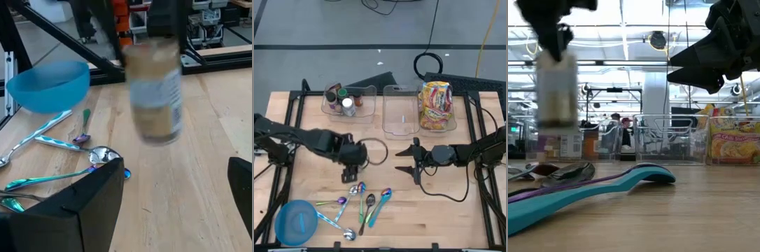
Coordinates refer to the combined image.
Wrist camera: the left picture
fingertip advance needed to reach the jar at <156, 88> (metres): 0.134
